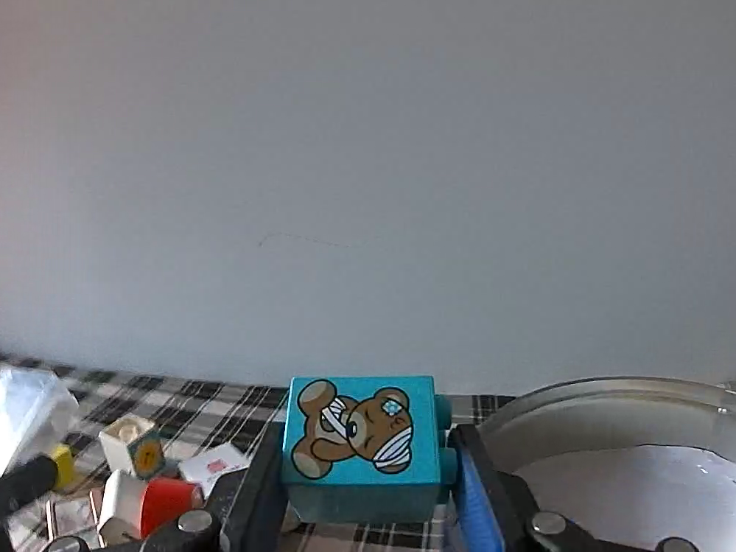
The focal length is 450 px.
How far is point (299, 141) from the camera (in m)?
0.35
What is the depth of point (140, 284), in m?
0.42
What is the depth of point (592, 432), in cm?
28.4
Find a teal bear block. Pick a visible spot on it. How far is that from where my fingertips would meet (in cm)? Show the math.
Where the fingertips would meet: pixel (371, 443), depth ~ 12.9 cm
Teal bear block: pixel (365, 454), depth ~ 9.9 cm
Ahead = object depth - fingertip depth = 9.9 - 12.9 = -3.0 cm
Right of the fingertips ~ -0.2 cm
Down from the fingertips ~ -0.6 cm
Total distance = sqrt(ahead**2 + right**2 + down**2) = sqrt((-3.0)**2 + (-0.2)**2 + (-0.6)**2) = 3.1 cm
